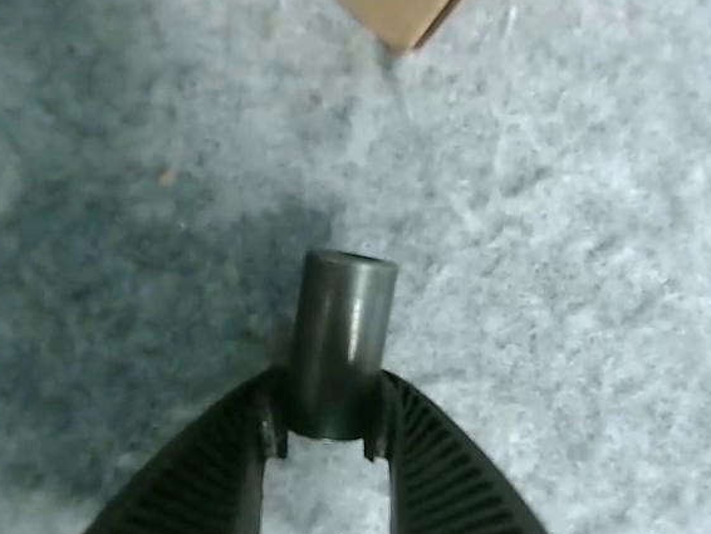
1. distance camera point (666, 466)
15.6 cm from the camera.
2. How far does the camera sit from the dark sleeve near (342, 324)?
Looks like 11.0 cm.
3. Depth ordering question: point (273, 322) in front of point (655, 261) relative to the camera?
yes
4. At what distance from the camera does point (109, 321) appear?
12.0 cm.
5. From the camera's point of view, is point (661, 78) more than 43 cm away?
no
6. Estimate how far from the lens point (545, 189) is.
Point (545, 189) sits about 15.8 cm away.
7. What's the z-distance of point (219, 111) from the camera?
Estimated at 13.4 cm.
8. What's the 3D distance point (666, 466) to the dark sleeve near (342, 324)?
I'd say 11.0 cm.
